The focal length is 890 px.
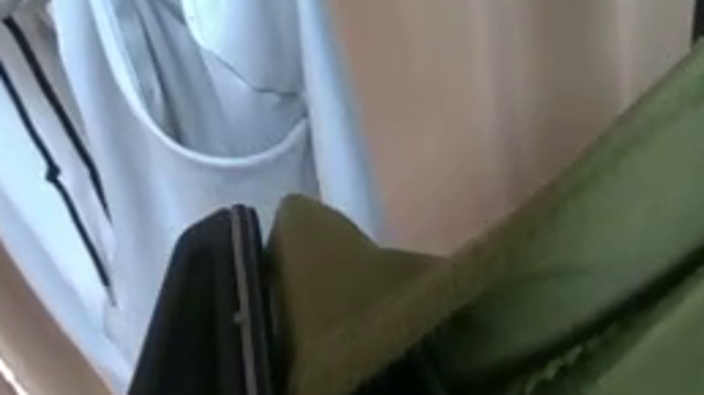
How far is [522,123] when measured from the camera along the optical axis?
3.530ft

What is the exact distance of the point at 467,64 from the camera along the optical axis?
98.8cm

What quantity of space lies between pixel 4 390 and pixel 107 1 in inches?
27.65

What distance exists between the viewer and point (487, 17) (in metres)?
0.966

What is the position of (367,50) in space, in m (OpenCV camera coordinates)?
(0.010, -0.146, 0.924)

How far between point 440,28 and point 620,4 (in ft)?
0.722

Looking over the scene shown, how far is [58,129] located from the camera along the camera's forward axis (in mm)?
473

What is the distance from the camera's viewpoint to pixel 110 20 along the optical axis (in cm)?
33.0

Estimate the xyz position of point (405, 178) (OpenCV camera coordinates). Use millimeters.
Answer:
(55, -21, 1040)

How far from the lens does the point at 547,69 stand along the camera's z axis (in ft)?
3.428

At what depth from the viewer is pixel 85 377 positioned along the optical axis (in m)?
0.954

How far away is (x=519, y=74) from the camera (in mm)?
1030

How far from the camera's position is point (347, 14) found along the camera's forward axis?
0.887 m

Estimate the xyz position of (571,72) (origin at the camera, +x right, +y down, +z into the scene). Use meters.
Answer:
(0.237, -0.138, 1.065)
